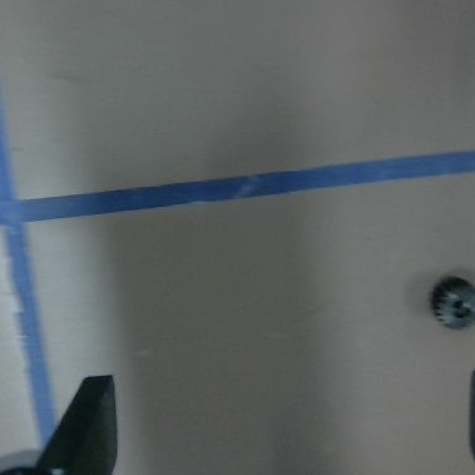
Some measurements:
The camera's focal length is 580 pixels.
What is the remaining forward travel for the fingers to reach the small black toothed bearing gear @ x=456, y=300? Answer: 10.5cm
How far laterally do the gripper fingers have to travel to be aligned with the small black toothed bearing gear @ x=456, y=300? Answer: Right: 8.4cm
